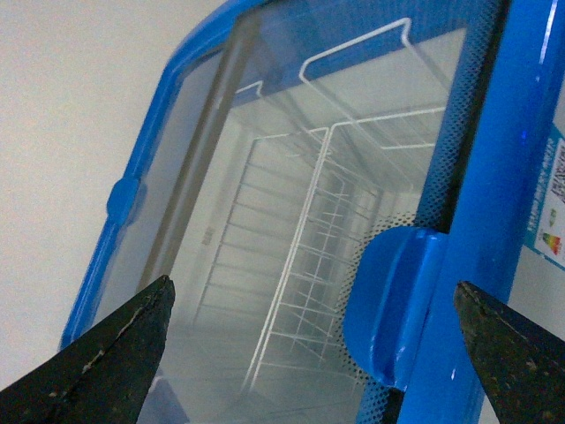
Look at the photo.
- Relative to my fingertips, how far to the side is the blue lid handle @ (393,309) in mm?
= 42 right
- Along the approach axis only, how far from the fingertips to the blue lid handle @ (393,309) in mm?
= 42
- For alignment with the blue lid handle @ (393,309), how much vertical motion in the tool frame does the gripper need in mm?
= 49 down
